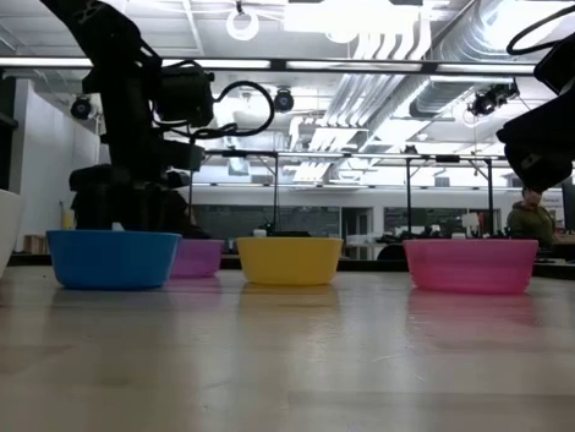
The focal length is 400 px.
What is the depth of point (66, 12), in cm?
46.1
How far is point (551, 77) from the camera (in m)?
0.391
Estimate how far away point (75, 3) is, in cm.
46.5
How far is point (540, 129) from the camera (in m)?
0.333
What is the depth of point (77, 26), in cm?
45.8
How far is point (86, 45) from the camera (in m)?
0.483
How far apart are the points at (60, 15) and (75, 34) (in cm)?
2.6
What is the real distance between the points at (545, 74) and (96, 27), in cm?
48.1
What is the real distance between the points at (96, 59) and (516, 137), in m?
0.463
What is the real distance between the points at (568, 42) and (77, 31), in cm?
50.8
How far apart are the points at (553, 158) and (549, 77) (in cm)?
9.2
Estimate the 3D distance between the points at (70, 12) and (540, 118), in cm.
49.6
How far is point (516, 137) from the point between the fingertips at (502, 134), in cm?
1.2
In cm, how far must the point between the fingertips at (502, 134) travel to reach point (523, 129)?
1.5
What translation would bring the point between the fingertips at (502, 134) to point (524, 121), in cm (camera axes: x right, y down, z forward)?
1.4, -0.9, -0.8
